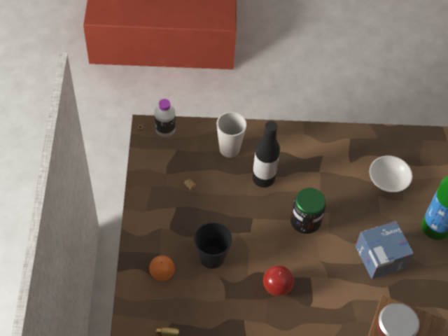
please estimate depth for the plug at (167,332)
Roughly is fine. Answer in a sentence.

It's 189 cm away.

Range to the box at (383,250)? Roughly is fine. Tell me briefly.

Depth: 196 cm.

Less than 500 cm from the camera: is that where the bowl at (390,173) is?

yes

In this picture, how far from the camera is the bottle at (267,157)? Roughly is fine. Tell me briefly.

About 202 cm.

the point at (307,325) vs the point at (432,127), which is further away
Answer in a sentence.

I'd go with the point at (432,127).

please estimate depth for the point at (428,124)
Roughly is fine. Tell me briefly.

311 cm, roughly.

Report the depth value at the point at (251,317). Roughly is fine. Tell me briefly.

Estimated at 194 cm.

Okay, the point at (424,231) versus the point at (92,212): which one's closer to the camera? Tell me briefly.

The point at (424,231), I think.

